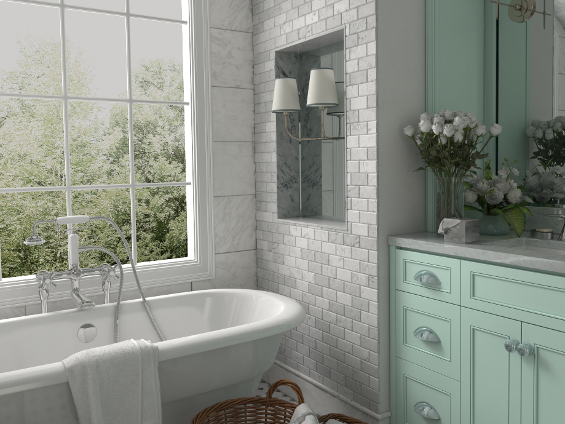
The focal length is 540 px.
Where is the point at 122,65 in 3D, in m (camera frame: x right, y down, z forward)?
(-2.47, -2.25, 8.25)

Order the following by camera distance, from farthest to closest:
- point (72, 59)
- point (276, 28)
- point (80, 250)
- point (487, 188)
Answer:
point (72, 59), point (276, 28), point (80, 250), point (487, 188)

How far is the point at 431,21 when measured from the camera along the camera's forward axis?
2.88 m

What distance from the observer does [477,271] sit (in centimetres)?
242

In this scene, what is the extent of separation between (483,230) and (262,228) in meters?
1.49

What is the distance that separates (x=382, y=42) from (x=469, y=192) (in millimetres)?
895

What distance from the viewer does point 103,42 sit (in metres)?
8.07

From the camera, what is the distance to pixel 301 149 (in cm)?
363

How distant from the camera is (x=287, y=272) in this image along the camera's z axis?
3532 millimetres

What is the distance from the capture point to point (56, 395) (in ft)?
7.04

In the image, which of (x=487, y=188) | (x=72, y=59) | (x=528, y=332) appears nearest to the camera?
(x=528, y=332)

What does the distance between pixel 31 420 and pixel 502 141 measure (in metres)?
2.69

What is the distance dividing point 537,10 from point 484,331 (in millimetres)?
1694

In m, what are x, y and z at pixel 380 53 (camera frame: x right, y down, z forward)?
(0.50, -0.80, 2.75)

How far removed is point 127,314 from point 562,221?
2.36m

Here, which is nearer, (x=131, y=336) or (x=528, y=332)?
(x=528, y=332)

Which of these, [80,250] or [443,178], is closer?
[443,178]

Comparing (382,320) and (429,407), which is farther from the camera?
(382,320)

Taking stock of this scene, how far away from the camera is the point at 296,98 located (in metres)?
3.32

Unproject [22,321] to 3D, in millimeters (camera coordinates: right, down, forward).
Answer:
(-1321, 555, 2762)

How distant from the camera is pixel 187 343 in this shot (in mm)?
2389

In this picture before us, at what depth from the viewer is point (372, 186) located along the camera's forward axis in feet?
9.28

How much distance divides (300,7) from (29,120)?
5.71 m
